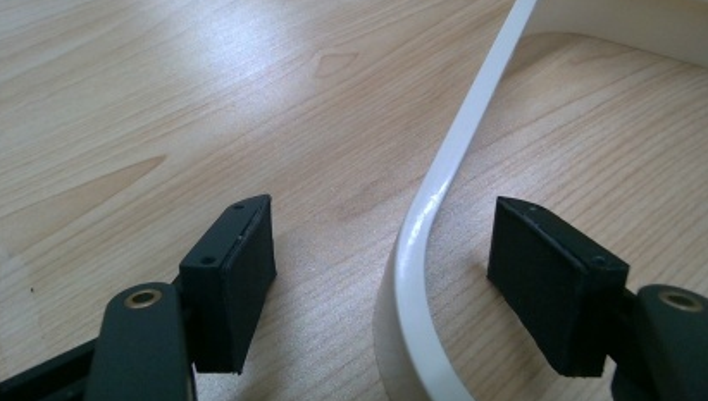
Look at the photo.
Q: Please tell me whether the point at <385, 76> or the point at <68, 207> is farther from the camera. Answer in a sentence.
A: Between the point at <385, 76> and the point at <68, 207>, the greater distance from the camera belongs to the point at <385, 76>.
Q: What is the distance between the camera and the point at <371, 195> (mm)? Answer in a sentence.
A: The point at <371, 195> is at a depth of 120 millimetres.
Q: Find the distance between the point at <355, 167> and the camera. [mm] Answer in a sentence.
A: Relative to the camera, the point at <355, 167> sits at a depth of 125 millimetres.
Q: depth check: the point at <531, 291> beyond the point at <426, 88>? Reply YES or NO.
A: NO.
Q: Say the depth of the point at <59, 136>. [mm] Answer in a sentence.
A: The z-distance from the camera to the point at <59, 136> is 130 millimetres.
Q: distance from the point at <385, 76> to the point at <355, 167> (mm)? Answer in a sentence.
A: In the real scene, the point at <385, 76> and the point at <355, 167> are separated by 45 millimetres, point to point.
